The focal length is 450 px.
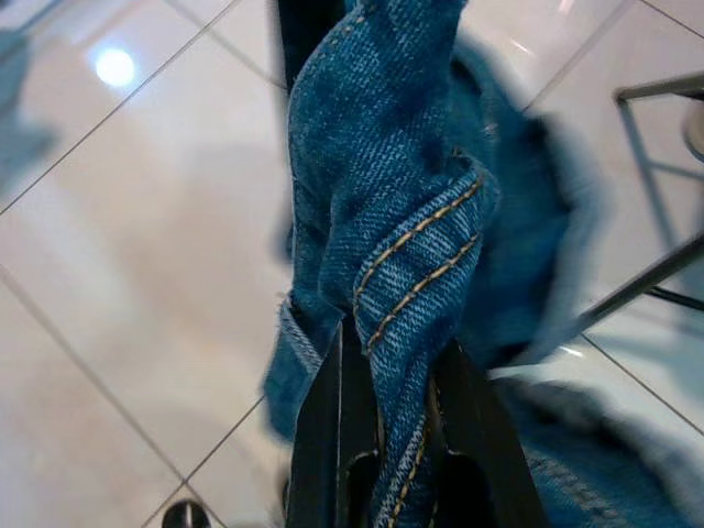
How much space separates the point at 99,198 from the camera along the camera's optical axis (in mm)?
810

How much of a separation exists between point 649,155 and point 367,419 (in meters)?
0.90

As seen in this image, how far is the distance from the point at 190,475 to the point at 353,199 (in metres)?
0.74

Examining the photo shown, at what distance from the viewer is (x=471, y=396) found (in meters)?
0.07

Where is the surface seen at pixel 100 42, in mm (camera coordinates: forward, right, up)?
(864, -482, 416)

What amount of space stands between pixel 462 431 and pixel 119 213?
2.823 ft

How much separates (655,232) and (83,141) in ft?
3.33

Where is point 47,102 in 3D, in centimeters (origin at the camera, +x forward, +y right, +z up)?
(84.3, -56.9, 29.3)

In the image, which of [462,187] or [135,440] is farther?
[135,440]

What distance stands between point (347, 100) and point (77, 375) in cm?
80.8

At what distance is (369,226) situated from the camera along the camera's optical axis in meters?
0.08

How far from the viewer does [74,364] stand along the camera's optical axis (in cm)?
73.0

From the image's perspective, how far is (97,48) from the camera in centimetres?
86.1

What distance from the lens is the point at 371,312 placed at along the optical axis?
0.247 ft

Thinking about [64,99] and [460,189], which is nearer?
[460,189]

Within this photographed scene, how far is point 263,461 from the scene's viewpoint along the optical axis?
2.253 feet

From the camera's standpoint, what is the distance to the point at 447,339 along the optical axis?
7.8 cm

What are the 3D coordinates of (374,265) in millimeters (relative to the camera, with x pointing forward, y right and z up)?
(76, 4, -1)

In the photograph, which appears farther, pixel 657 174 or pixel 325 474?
pixel 657 174

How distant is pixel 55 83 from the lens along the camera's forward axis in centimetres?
85.0

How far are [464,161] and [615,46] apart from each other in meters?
0.95
